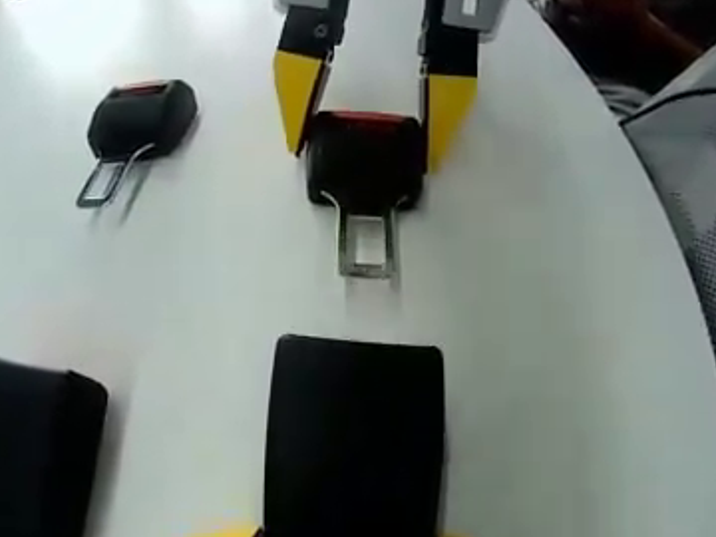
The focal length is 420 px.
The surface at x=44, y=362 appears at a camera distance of 12.8 centimetres.
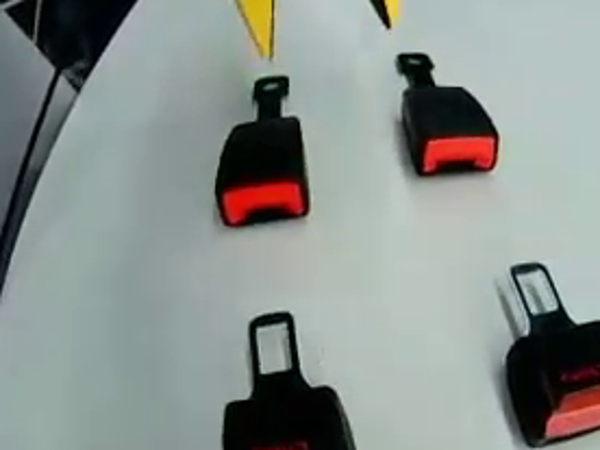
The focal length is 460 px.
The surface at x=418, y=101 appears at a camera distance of 28.1 centimetres.
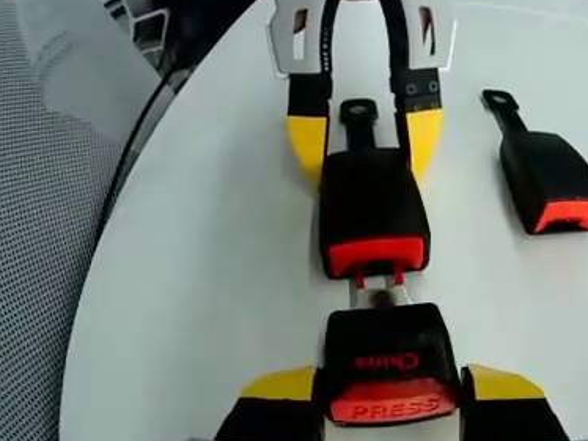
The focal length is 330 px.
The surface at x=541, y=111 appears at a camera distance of 21.5 centimetres.
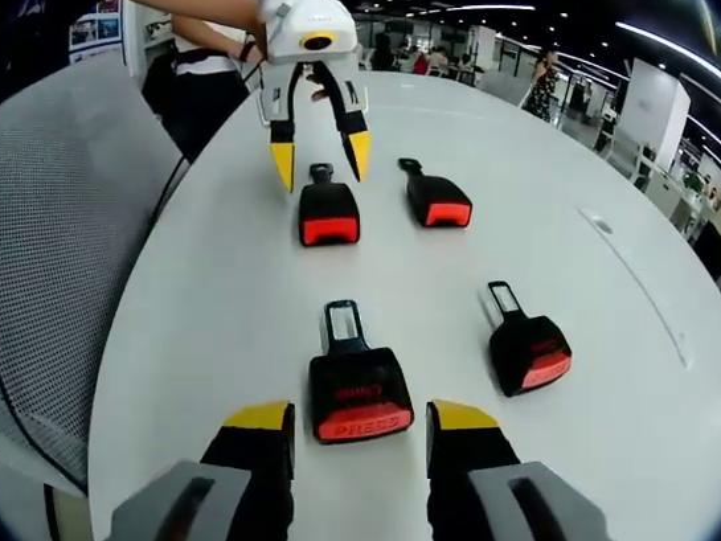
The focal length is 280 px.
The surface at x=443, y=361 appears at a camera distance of 16.4 centimetres.
